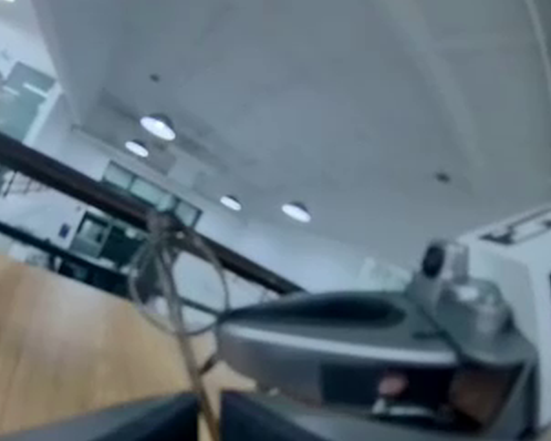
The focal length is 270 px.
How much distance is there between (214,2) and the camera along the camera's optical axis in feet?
8.739

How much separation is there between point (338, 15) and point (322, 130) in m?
1.940

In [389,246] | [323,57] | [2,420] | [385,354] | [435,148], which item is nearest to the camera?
[385,354]

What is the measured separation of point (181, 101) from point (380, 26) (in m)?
3.365

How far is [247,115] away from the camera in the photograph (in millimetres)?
4558

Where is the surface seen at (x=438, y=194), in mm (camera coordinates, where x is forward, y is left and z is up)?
(4726, -2863, 499)

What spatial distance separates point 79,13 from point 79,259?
2935 mm

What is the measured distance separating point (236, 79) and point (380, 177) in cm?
293.9

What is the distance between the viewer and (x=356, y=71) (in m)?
3.179

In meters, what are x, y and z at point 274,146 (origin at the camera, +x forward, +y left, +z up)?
(5.173, -0.007, 1.382)

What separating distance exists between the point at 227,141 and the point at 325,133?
2026 mm

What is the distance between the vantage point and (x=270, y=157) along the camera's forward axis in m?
5.565

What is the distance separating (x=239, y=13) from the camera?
2.787 m

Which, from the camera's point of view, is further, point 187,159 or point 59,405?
point 187,159

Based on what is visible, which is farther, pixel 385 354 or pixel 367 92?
pixel 367 92

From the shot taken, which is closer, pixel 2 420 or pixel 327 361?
pixel 327 361

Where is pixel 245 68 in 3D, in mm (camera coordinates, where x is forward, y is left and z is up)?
(3579, 335, 2094)

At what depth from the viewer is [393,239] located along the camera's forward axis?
20.281 ft

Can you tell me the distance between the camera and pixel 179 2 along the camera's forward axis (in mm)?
2671

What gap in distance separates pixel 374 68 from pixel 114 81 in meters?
4.205

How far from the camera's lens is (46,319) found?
33.4 centimetres

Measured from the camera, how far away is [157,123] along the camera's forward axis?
3757 millimetres

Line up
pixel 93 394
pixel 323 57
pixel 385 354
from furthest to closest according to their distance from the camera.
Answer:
1. pixel 323 57
2. pixel 93 394
3. pixel 385 354
